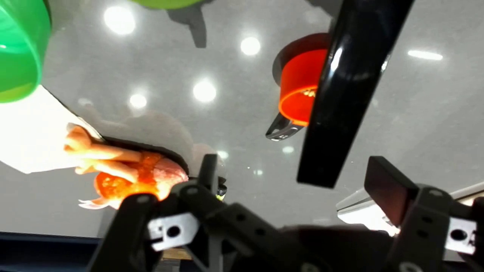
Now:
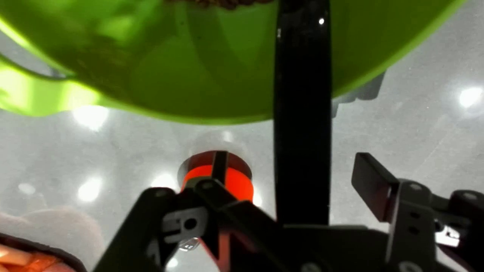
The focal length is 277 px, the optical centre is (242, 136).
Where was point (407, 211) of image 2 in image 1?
on the gripper
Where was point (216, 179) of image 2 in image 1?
on the gripper
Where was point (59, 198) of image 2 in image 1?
[156, 102]
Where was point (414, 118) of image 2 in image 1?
out of view
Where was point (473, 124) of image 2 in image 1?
out of view
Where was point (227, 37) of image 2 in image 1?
out of view
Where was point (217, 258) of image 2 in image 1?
on the gripper
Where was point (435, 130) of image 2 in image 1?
out of view
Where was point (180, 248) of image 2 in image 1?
[271, 138]
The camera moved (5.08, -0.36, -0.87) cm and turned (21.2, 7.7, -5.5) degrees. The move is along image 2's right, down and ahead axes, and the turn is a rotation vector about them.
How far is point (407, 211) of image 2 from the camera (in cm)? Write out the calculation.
Same point in image 1: it moves with the camera, so can't triangulate
Estimated depth ≈ 9.7 cm
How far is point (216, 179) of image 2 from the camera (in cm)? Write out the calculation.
Same point in image 1: it moves with the camera, so can't triangulate
Estimated depth ≈ 12.7 cm
